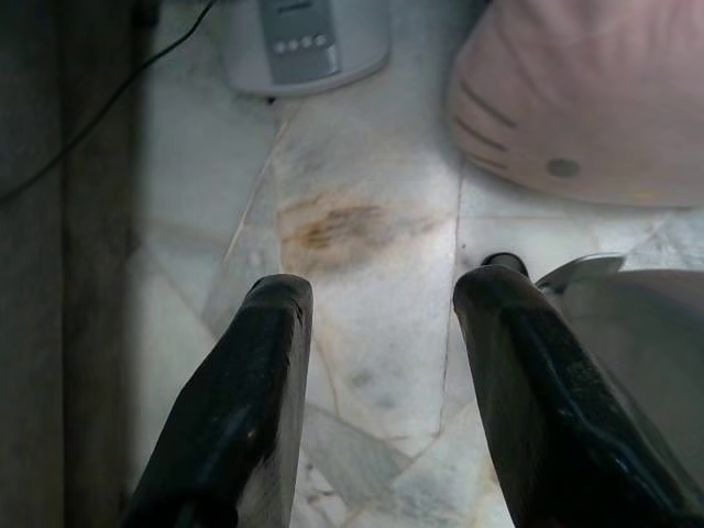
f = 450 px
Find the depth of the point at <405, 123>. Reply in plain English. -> It's roughly 61.5 centimetres from the lens.
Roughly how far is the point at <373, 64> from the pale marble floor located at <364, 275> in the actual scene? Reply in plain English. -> Somewhere around 28.5 centimetres.
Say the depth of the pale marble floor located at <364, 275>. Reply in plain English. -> The camera is 62.2 centimetres from the pale marble floor located at <364, 275>.
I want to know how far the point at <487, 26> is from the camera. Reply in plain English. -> Close to 37.2 centimetres.
